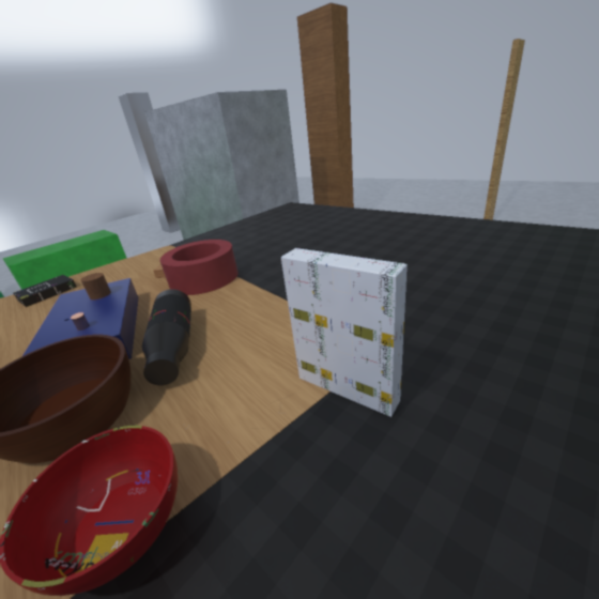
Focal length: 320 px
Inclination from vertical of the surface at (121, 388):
13 deg
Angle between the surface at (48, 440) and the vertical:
11 deg
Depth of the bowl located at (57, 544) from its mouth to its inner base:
4 centimeters
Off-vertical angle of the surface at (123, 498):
90 deg
